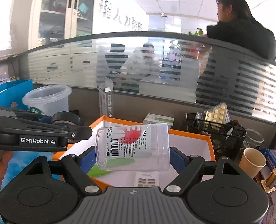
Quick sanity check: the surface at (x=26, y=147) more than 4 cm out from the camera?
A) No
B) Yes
B
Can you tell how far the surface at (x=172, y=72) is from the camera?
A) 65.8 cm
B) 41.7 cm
B
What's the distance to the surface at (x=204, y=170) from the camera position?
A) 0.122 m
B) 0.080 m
B
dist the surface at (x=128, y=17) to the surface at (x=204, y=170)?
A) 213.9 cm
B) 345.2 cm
B
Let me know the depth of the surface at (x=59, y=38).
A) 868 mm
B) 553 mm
A
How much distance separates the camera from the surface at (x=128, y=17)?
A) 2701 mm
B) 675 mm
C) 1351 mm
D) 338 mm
A
